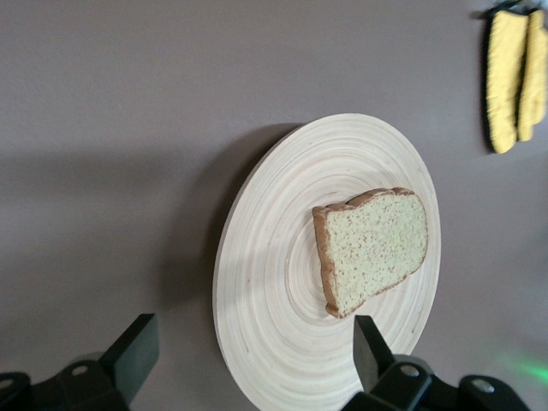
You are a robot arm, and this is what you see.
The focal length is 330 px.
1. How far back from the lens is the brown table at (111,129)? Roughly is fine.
229 millimetres.
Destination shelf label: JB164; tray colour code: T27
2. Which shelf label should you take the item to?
The item should go to the shelf labelled JB164.
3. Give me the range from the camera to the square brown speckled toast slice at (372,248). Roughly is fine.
348 millimetres.
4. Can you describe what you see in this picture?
A slice of bread sits on a round, pale plate with fine ring patterns on a grey-brown surface, with black gripper fingers at the bottom edge and a yellow and black object in the top right corner.
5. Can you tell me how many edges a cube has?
A cube has 12 edges.
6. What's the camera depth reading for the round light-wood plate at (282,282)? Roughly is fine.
309 millimetres.
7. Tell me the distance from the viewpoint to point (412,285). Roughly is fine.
395 millimetres.
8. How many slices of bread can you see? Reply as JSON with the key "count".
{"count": 1}
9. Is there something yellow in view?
Yes, there is a yellow and black object near the top right corner.
